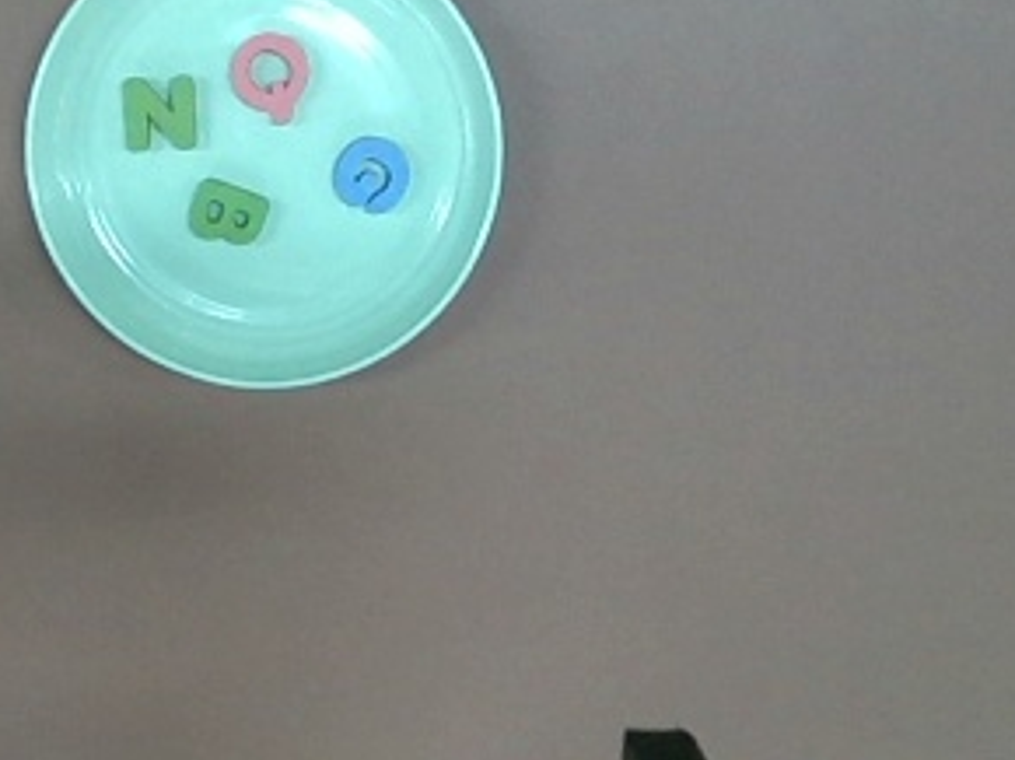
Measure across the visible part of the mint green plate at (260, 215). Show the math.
Actual size ~ 19.6 cm
Opposite edges: (54, 254), (474, 44)
Apparent size = sqrt((474 - 54)**2 + (254 - 44)**2) = 470 px
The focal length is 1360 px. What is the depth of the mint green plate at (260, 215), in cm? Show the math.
Distance from the camera = focal length * actual size / apparent size = 1360 * 19.6 / 470 = 56.7 cm
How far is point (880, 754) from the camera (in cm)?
62.0
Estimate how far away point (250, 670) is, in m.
0.62
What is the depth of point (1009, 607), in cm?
60.8
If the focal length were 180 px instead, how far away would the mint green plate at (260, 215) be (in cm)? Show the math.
Distance from the camera = focal length * actual size / apparent size = 180 * 19.6 / 470 = 7.5 cm
